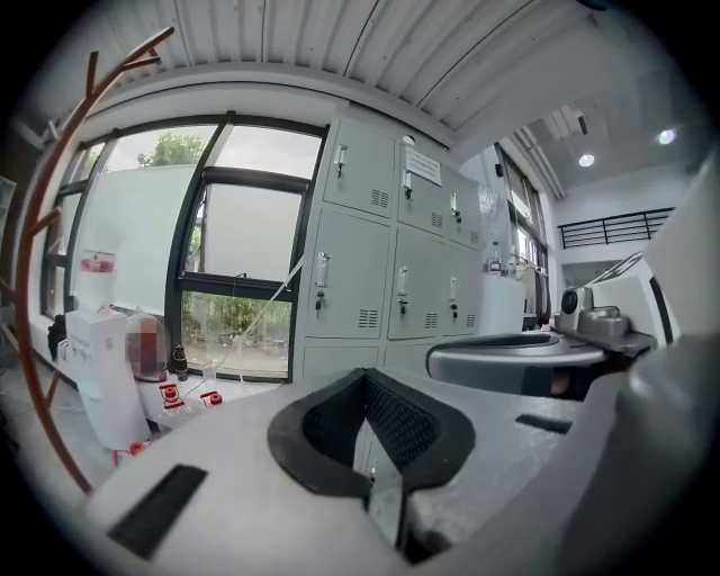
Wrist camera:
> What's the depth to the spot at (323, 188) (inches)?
20.7 in
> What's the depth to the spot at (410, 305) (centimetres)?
64.2 cm
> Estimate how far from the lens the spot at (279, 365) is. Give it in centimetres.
117.5 cm
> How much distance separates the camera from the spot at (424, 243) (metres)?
0.673 m
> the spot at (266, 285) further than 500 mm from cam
yes
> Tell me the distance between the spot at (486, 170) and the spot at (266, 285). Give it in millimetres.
2866 mm
